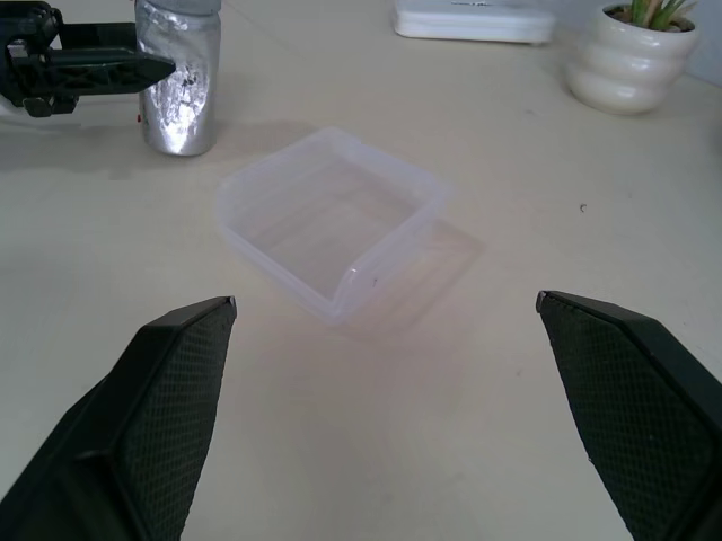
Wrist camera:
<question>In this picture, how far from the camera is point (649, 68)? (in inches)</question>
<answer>18 in</answer>
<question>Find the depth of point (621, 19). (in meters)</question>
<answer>0.45 m</answer>
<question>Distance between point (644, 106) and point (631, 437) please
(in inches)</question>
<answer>21 in</answer>
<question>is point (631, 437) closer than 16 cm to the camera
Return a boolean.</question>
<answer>True</answer>
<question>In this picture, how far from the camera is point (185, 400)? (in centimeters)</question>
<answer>7 cm</answer>
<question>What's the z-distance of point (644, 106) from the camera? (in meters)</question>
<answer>0.47 m</answer>
